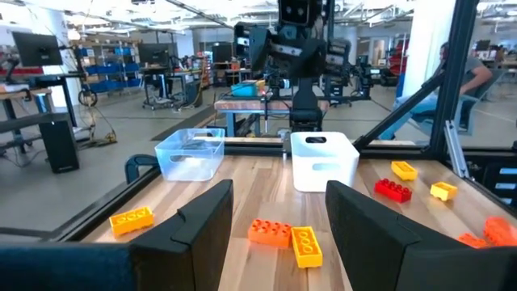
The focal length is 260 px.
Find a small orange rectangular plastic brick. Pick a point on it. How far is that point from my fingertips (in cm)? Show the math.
Where the fingertips would meet: at (284, 193), depth ≈ 11.0 cm
Small orange rectangular plastic brick: at (268, 233), depth ≈ 40.4 cm
Forward = object depth - fingertip depth = 40.4 - 11.0 = 29.4 cm
Right of the fingertips ≈ 0.2 cm
Down from the fingertips ≈ 11.3 cm
Straight-line distance = sqrt(forward^2 + right^2 + down^2) = sqrt(29.4^2 + 0.2^2 + 11.3^2) = 31.5 cm
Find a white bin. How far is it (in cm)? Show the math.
Position in the image: (325, 161)
Edge pixels: (292, 161), (358, 161)
Size in pixels = 358 - 292 = 66 px
Physical size ≈ 13.2 cm
Depth = focal length * physical size / size in pixels = 260 * 13.2 / 66 = 52.0 cm
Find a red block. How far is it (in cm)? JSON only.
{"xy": [388, 188], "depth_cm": 53.1}
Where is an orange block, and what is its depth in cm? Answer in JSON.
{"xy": [499, 231], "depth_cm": 38.2}
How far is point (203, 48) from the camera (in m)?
4.81
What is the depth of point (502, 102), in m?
4.42
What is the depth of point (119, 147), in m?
3.49
